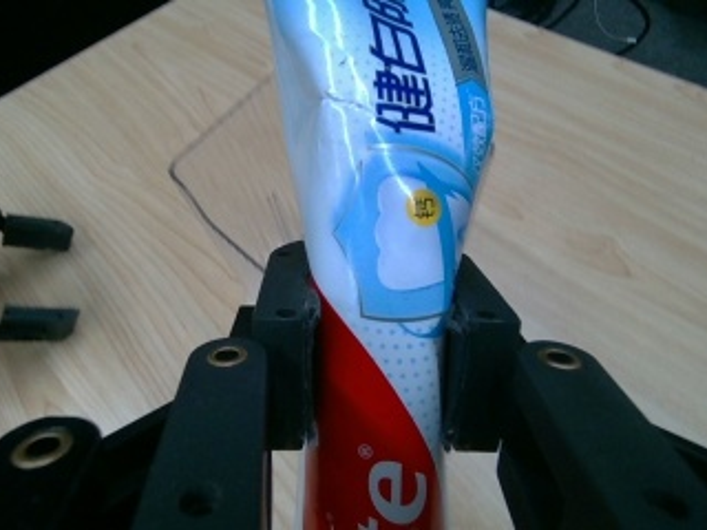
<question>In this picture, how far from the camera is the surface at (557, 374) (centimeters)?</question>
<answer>7.1 cm</answer>
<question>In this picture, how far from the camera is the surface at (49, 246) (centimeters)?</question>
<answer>31.4 cm</answer>
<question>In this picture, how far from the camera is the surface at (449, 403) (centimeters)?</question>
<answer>8.5 cm</answer>
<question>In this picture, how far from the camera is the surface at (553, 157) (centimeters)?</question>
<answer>33.2 cm</answer>
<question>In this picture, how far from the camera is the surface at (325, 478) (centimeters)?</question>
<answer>8.7 cm</answer>
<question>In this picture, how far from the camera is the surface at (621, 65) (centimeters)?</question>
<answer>37.9 cm</answer>
